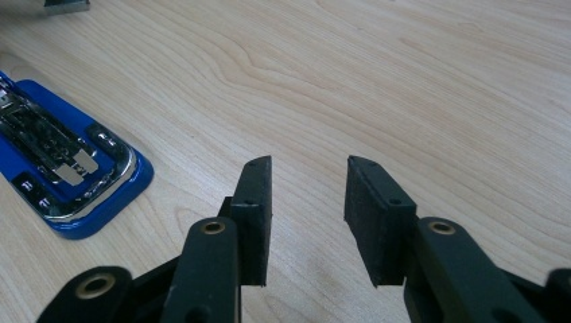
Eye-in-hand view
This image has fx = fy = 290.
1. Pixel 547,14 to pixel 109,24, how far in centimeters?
Somewhere around 40 cm.
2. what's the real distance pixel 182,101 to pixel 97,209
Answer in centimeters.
It comes to 9 cm.
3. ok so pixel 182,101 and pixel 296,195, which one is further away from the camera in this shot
Pixel 182,101 lies farther out.
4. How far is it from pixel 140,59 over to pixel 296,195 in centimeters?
Somewhere around 17 cm.
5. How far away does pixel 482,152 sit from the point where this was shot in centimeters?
Roughly 18 cm.
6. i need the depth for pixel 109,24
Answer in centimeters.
Roughly 26 cm.
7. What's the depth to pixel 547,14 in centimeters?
Close to 26 cm.
